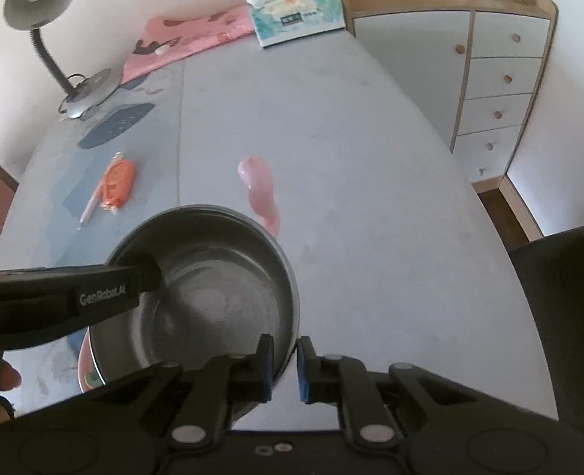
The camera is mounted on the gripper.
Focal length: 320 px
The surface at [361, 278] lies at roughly 10 in from the camera.
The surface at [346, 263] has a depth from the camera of 11 in.
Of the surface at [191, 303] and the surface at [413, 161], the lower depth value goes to the surface at [191, 303].
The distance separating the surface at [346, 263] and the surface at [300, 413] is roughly 5 in.
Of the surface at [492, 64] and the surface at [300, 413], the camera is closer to the surface at [300, 413].
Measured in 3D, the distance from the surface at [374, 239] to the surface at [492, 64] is 28 in.
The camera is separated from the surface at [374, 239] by 11 in.
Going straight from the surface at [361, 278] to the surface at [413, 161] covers 6 in.
